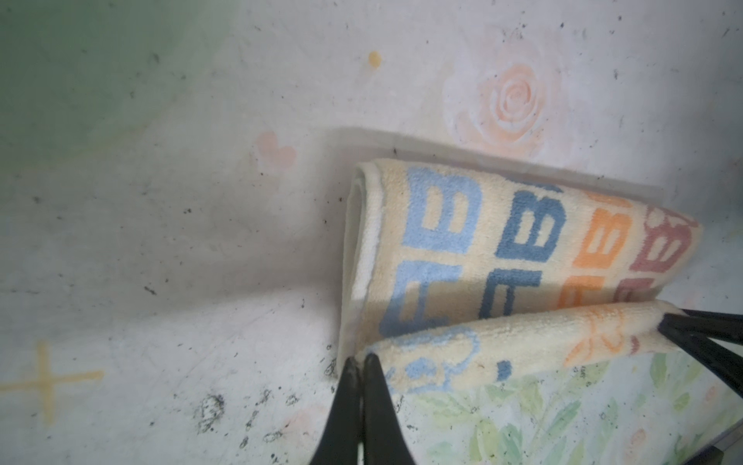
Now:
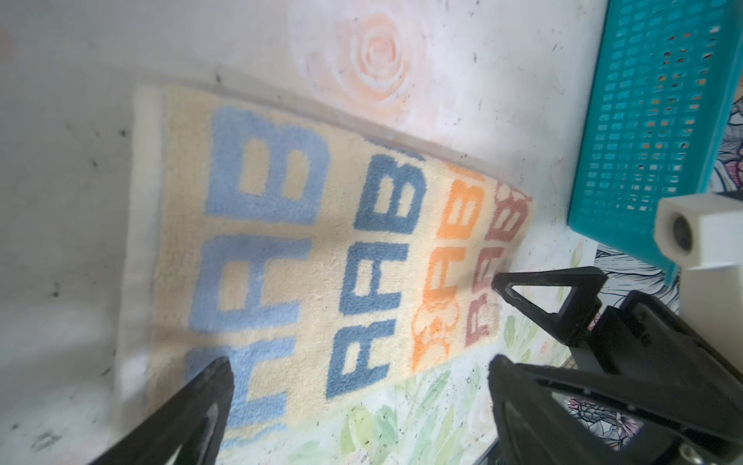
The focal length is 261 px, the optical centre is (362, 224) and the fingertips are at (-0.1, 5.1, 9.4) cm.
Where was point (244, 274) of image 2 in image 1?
[416, 292]
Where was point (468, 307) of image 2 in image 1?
[603, 338]
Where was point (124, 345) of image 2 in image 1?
[342, 342]
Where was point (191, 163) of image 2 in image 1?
[398, 207]
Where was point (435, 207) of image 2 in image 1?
[574, 236]
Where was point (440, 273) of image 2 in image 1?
[574, 301]
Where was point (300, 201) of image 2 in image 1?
[460, 234]
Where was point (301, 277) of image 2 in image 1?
[451, 296]
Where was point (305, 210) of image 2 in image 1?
[462, 241]
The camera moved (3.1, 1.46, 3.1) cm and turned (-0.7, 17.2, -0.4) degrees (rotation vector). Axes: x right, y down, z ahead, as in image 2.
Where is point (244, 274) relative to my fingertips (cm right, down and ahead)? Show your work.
In image 1: (416, 292)
Lens distortion: small
Without the rotation = (416, 292) rotated by (0.7, -17.2, 0.4) degrees = (336, 288)
Parallax in x = 336 − 244 = 92 px
Pixels from centre = 336 − 362 = -26 px
Depth = (focal length × move right − pixels from centre × move ahead) ÷ parallax = (261 × 3.1 − (-26) × 3.1) ÷ 92 = (809.1 − (-80.6)) ÷ 92 = 889.7 ÷ 92 = 9.7 cm
Right of the camera = (x − centre x) × depth ÷ focal length = (244 − 362) × 9.7 ÷ 261 = -4.4 cm
Down from the camera = (y − centre y) × depth ÷ focal length = (274 − 224) × 9.7 ÷ 261 = 1.9 cm
Offset = (right, down, depth) − fingertips = (-4.4, 1.9, 9.7) − (-0.1, 5.1, 9.4) = (-4.3, -3.2, 0.3) cm
If I closed now, would that point be between the fingertips? no
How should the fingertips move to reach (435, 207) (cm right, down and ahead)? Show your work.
In image 1: (574, 236)
Lens distortion: small
Without the rotation = (574, 236) rotated by (0.7, -17.2, 0.4) degrees = (467, 232)
Parallax in x = 467 − 435 = 32 px
Pixels from centre = 467 − 362 = 105 px
Depth = (focal length × move right − pixels from centre × move ahead) ÷ parallax = (261 × 3.1 − 105 × 3.1) ÷ 32 = (809.1 − 325.5) ÷ 32 = 483.6 ÷ 32 = 15.1 cm
Right of the camera = (x − centre x) × depth ÷ focal length = (435 − 362) × 15.1 ÷ 261 = 4.2 cm
Down from the camera = (y − centre y) × depth ÷ focal length = (207 − 224) × 15.1 ÷ 261 = -1.0 cm
Offset = (right, down, depth) − fingertips = (4.2, -1.0, 15.1) − (-0.1, 5.1, 9.4) = (4.3, -6.1, 5.7) cm
If I closed now, would that point be between the fingertips? no
